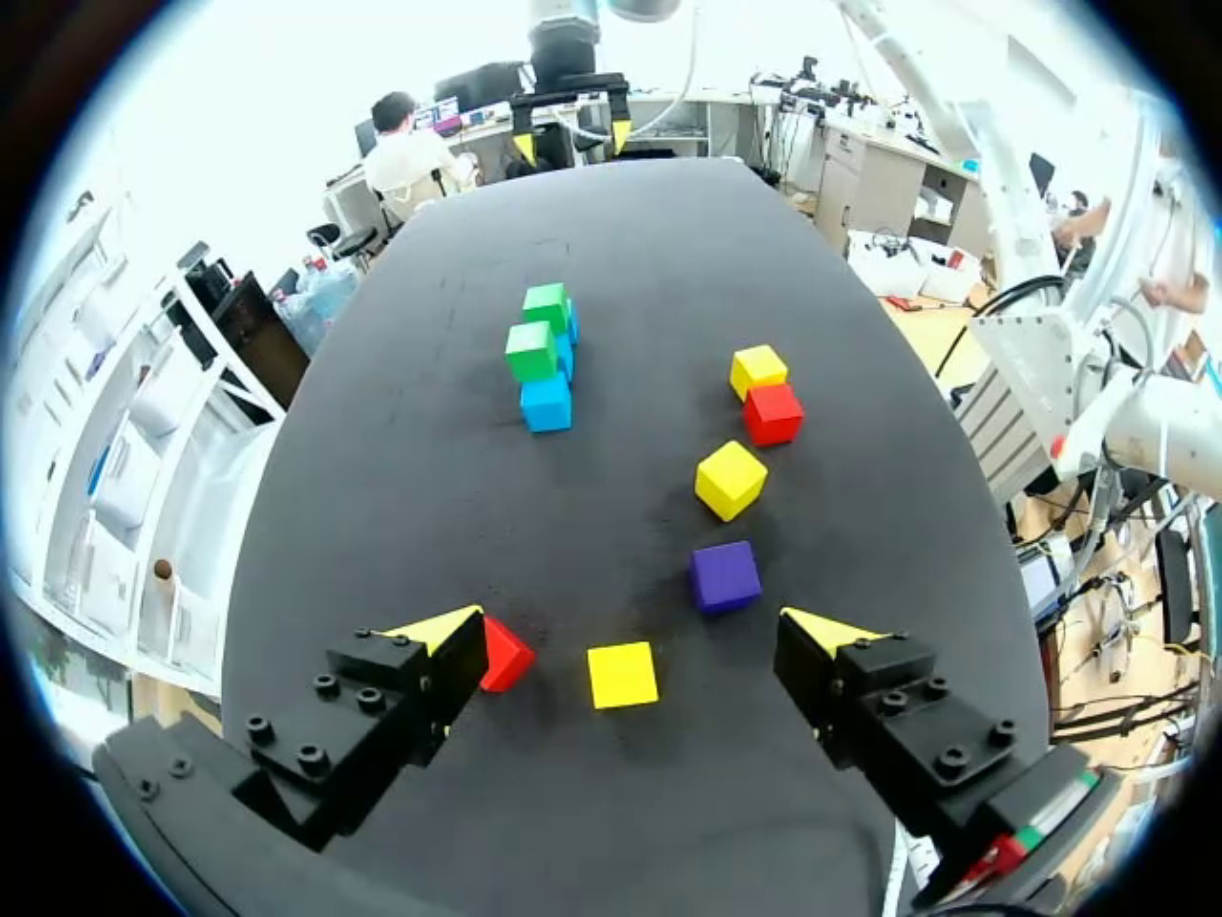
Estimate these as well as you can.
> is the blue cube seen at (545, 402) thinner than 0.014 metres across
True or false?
False.
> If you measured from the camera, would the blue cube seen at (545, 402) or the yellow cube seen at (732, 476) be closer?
The yellow cube.
